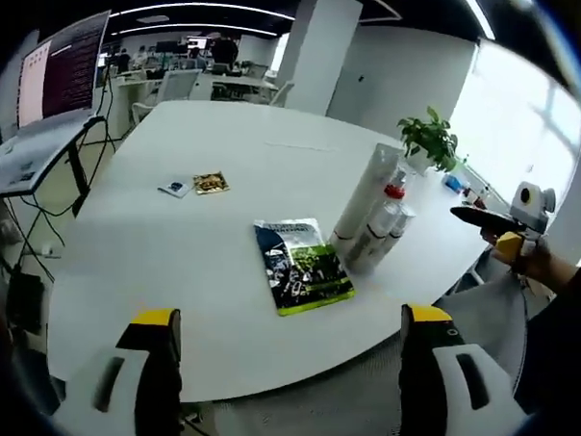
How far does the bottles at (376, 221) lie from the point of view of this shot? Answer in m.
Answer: 0.253 m
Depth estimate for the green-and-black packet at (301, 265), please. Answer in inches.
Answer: 11.3 in
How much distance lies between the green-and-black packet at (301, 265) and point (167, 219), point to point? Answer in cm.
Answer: 22.1 cm
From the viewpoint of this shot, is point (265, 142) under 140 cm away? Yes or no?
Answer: yes
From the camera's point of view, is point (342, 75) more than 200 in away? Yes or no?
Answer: no
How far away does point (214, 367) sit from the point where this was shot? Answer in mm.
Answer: 159 mm
